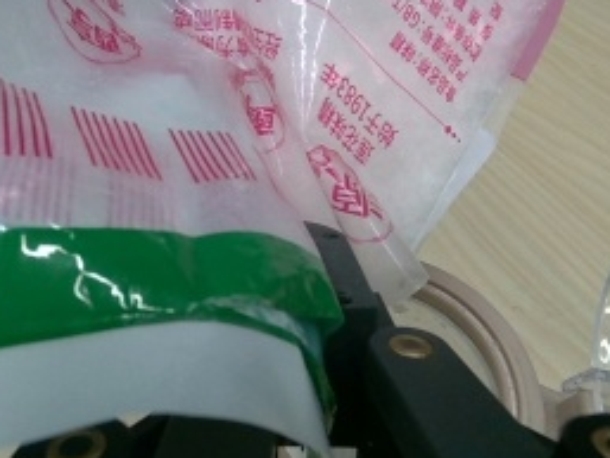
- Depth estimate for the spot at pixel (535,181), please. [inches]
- I'd estimate 11.9 in.
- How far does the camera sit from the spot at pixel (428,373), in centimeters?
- 7.1 cm from the camera.
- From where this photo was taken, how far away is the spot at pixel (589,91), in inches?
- Depth: 13.7 in.
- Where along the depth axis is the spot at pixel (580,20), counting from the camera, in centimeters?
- Roughly 39.4 cm from the viewpoint.
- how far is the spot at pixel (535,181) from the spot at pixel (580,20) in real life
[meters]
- It comes to 0.170 m.
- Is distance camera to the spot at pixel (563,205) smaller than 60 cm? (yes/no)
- yes
